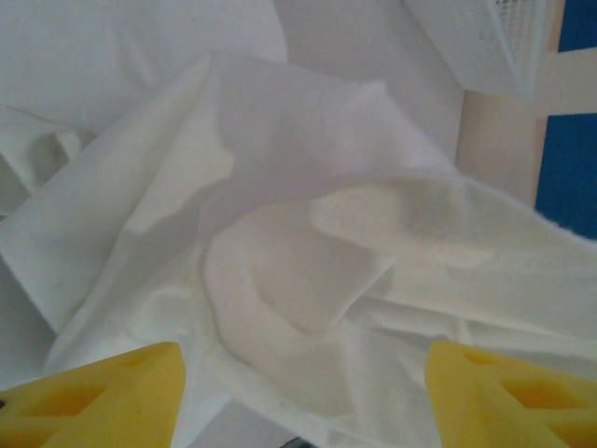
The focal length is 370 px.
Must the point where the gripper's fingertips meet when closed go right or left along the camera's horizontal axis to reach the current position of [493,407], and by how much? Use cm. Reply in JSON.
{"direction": "right", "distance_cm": 3.2}

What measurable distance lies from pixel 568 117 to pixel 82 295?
0.740 m

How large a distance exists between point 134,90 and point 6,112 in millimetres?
61

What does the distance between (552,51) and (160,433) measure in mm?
804

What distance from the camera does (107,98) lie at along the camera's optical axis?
18.7cm

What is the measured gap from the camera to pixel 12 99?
15.7 cm

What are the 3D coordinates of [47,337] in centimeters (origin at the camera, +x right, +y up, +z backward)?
(-12.3, -5.6, -17.8)

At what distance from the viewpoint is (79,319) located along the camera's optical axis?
159 millimetres

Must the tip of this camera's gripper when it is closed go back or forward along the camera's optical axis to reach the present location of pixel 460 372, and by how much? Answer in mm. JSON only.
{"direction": "back", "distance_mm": 18}

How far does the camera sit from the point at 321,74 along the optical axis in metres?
0.324

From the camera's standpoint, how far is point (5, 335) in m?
0.165

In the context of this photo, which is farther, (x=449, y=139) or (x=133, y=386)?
(x=449, y=139)

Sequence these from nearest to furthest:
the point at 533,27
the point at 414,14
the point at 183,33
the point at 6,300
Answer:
1. the point at 6,300
2. the point at 183,33
3. the point at 414,14
4. the point at 533,27

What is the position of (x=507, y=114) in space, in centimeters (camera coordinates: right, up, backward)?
(38.2, 19.9, -66.4)

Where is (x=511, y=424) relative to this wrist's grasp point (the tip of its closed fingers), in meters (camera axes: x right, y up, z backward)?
(0.032, 0.003, 0.036)

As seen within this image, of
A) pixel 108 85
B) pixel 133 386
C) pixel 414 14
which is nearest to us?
pixel 133 386

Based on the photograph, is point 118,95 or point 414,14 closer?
point 118,95

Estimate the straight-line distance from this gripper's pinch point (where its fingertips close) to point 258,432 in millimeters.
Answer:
267

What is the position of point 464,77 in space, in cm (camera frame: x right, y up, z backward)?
(25.8, 22.7, -56.8)

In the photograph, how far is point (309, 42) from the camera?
30.6 centimetres

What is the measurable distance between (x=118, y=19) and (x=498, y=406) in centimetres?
22.4

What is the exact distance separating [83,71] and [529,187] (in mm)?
683

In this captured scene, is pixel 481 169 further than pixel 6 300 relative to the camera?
Yes

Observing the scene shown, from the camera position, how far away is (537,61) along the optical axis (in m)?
0.593

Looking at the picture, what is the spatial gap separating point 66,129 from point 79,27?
1.94 inches

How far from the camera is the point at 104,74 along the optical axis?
0.605ft

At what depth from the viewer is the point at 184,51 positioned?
8.53 inches
